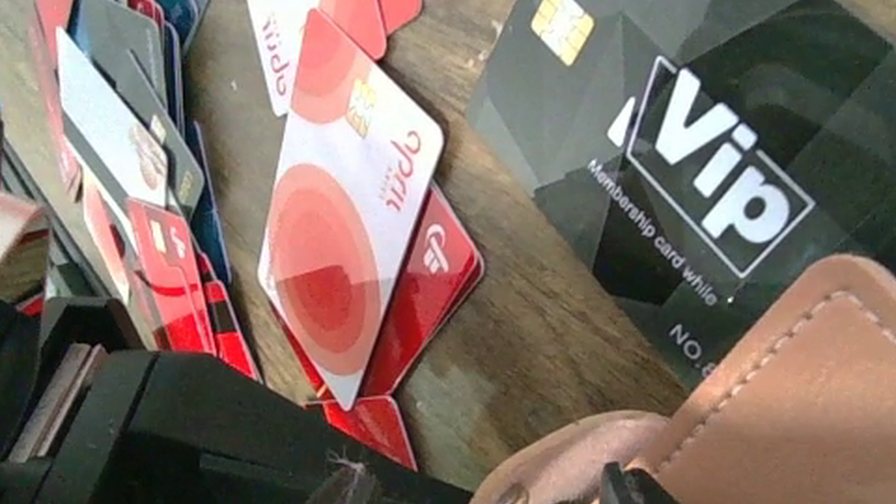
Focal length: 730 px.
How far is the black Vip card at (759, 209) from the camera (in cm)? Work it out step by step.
True size ~ 5.3 cm
Edges: (653, 344), (891, 44)
Size in pixels = sqrt((891 - 653)**2 + (344 - 44)**2) = 383 px
Depth = focal length * true size / size in pixels = 730 * 5.3 / 383 = 10.1 cm
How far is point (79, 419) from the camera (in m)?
0.117
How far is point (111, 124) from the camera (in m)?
0.261
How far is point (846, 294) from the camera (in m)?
0.076
